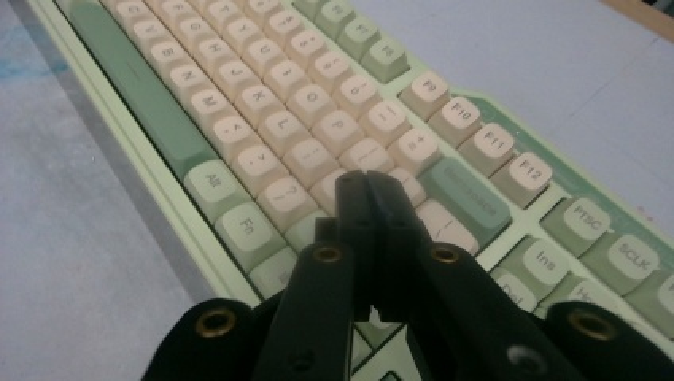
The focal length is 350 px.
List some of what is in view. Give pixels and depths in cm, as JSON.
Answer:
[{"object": "keyboard", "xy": [263, 119], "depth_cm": 15.0}]

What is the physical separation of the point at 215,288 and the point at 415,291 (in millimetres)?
76

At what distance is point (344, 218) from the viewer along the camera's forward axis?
81 mm

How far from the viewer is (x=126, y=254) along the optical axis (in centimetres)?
14.0

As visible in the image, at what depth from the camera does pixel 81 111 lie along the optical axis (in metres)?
0.173

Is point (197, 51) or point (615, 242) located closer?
point (615, 242)

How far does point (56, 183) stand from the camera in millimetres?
152

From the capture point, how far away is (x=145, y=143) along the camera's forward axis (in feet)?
0.472

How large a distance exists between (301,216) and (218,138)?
0.048 metres

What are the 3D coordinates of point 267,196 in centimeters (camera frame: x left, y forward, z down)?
(2.5, 12.9, 0.2)

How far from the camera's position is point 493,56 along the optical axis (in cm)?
24.0

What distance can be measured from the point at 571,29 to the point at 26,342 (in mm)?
376

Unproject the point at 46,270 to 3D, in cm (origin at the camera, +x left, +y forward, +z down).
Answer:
(11.3, 13.4, 3.1)

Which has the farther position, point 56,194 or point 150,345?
point 56,194

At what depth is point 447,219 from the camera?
13.0 cm

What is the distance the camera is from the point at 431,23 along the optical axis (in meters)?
0.251

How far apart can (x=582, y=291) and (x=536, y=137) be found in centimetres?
7.3

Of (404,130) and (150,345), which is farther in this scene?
(404,130)
